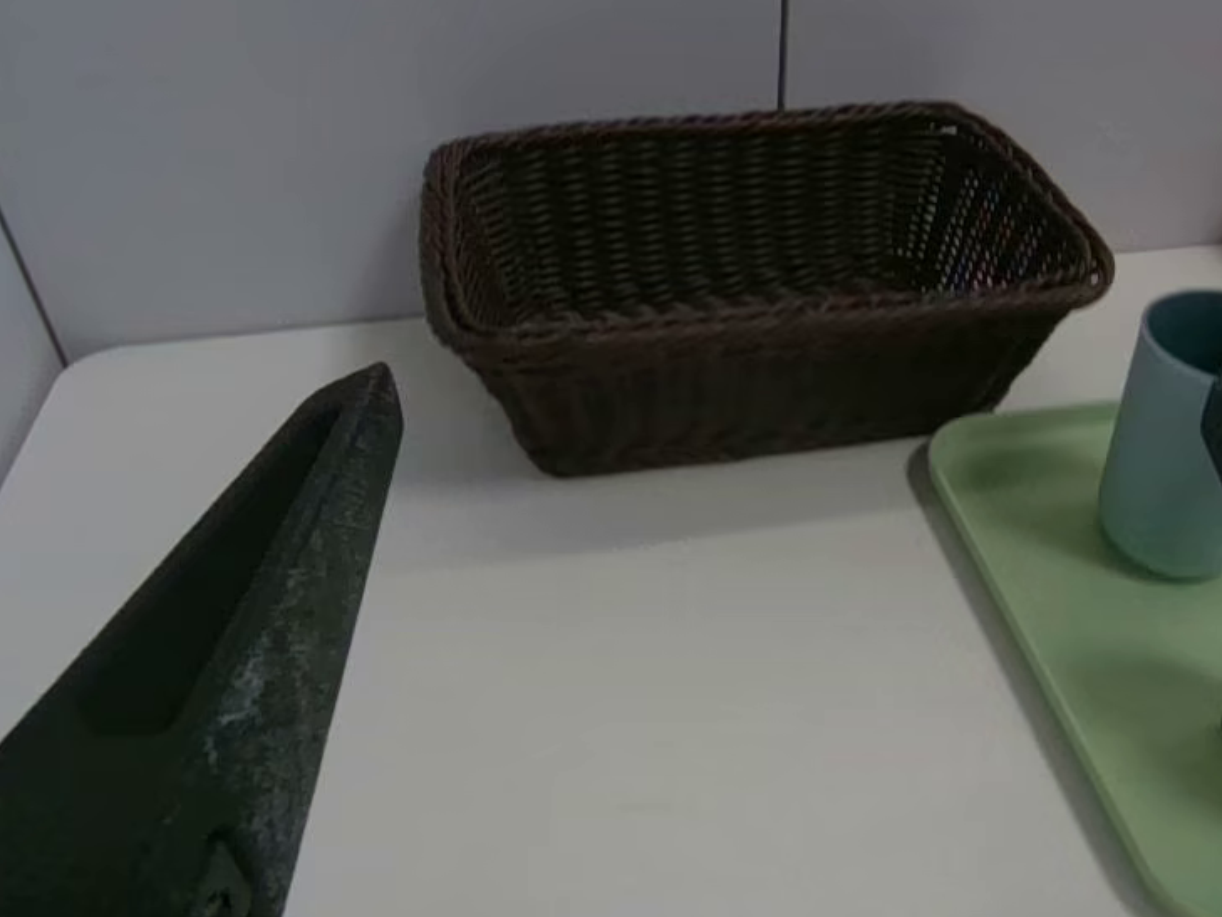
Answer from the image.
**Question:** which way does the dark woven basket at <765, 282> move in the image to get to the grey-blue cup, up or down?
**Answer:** down

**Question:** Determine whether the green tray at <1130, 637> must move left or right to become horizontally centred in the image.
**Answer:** left

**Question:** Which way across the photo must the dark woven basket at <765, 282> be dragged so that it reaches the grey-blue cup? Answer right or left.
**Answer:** right

